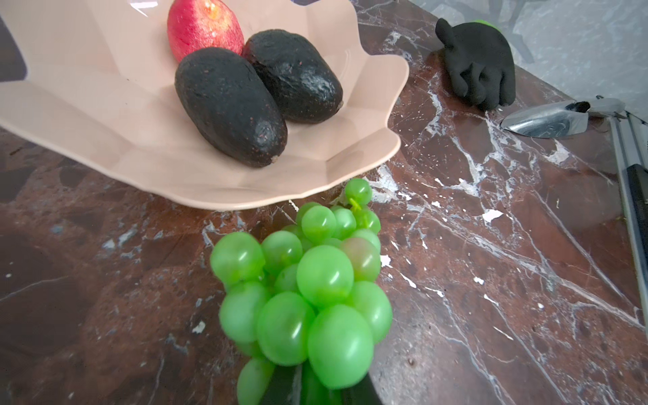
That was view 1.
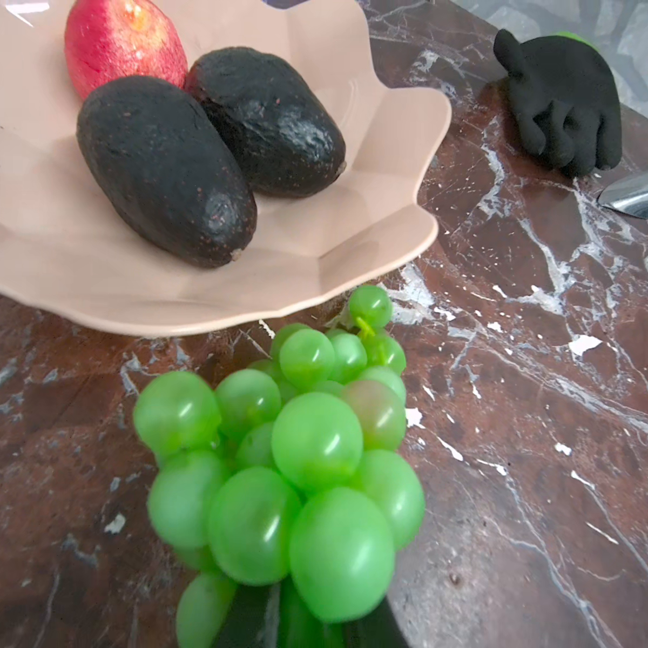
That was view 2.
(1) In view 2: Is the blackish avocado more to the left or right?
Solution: left
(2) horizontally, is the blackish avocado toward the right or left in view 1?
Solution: left
